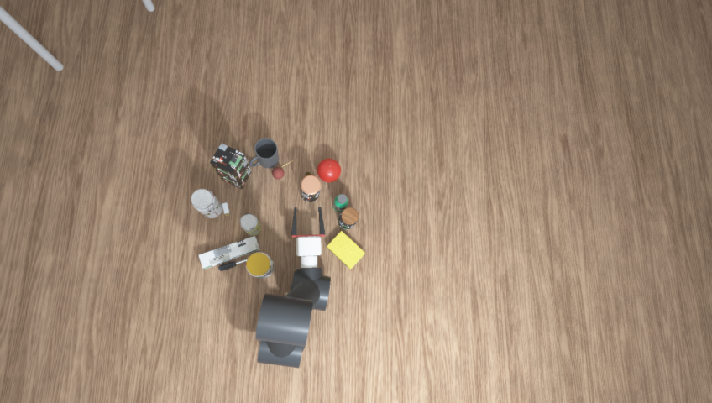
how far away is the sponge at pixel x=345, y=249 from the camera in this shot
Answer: 1.33 m
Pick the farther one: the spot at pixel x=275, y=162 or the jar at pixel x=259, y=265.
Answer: the spot at pixel x=275, y=162
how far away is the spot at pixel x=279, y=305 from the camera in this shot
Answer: 0.90 m
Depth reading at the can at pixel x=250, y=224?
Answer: 1.21 m
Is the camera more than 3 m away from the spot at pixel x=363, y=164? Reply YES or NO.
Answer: NO
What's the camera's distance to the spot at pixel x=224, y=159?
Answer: 1.18 m
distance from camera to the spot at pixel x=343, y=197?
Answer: 1.29 m
